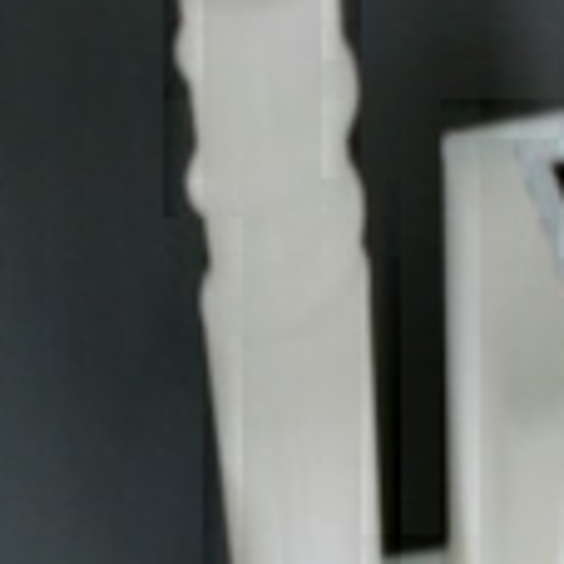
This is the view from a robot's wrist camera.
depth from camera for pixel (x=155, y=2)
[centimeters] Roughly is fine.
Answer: 13 centimeters
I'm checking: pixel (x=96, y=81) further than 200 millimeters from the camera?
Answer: No
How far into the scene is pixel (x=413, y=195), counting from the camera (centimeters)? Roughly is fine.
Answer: 13 centimeters
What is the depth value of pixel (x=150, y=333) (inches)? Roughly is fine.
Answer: 5 inches
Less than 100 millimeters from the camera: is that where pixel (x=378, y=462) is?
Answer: No
